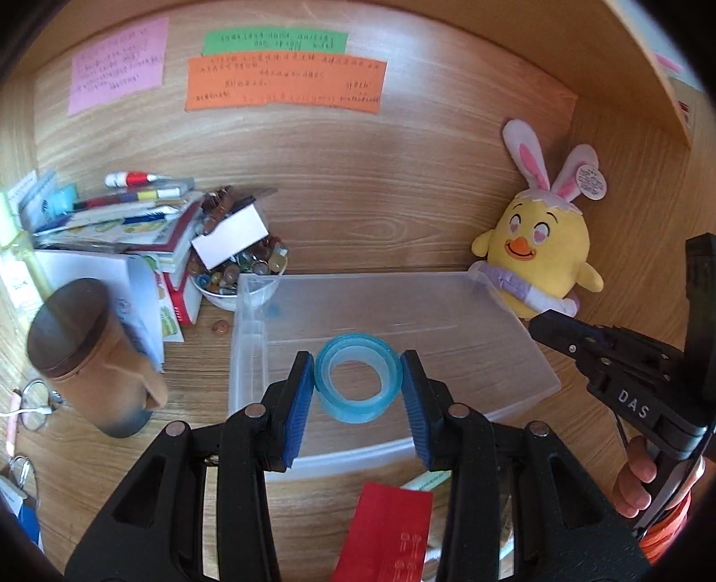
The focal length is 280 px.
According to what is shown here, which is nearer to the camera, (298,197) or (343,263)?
(298,197)

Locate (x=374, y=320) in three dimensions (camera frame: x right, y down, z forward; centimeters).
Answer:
(1.8, 3.4, 30.0)

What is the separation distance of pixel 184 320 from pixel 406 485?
0.258 metres

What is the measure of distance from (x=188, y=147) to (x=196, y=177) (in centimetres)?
3.7

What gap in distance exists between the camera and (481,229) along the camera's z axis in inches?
15.71

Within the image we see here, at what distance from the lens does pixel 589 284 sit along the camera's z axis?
247mm

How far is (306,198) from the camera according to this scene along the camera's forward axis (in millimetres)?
309

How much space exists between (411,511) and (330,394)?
129 millimetres

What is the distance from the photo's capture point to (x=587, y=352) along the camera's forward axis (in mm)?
107

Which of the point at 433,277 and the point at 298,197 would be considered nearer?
the point at 433,277

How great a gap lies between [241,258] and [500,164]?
1.189 feet

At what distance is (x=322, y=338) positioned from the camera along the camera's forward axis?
0.284 meters

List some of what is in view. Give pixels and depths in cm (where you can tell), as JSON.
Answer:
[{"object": "clear plastic bin", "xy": [515, 331]}, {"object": "tabletop", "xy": [188, 358], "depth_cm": 23.5}, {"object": "blue translucent tape roll", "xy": [357, 378], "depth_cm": 25.0}, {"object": "wooden desk", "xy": [112, 452]}]

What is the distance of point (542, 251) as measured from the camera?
280 millimetres

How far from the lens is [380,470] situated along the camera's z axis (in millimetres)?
188

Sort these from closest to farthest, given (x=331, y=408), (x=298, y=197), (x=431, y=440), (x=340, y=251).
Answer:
(x=431, y=440) < (x=331, y=408) < (x=298, y=197) < (x=340, y=251)

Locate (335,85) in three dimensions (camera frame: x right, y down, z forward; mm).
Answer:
(-23, -211, 228)

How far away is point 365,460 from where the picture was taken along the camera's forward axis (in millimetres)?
133
